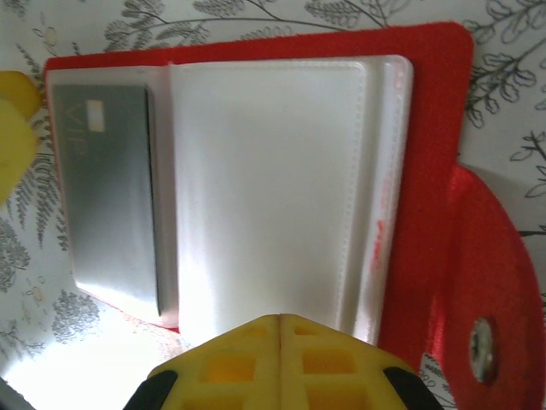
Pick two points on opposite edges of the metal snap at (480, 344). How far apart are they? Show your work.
Physical size ≈ 1.1 cm
Opposite edges: (478, 320), (485, 381)
Apparent size = √((485 − 478)² + (381 − 320)²) = 61 px
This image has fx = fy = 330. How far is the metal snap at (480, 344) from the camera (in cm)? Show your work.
Distance from the camera = focal length × physical size / apparent size = 330 × 1.1 / 61 = 6.0 cm
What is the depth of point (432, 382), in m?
0.09
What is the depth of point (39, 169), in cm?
16.6
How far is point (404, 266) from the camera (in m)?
0.08
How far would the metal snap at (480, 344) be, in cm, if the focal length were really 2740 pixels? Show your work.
Distance from the camera = focal length × physical size / apparent size = 2740 × 1.1 / 61 = 49.4 cm
